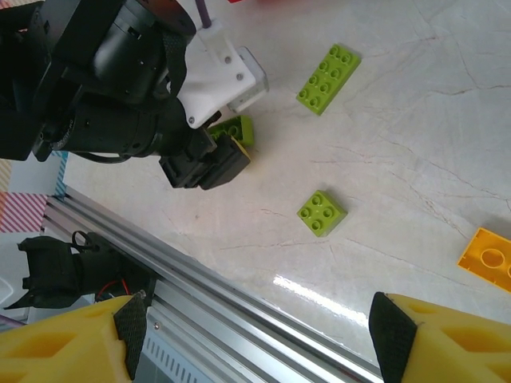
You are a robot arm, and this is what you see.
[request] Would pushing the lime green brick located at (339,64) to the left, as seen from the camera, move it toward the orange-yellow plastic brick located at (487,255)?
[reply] no
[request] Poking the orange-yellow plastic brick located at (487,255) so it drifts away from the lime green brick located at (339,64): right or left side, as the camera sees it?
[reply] left
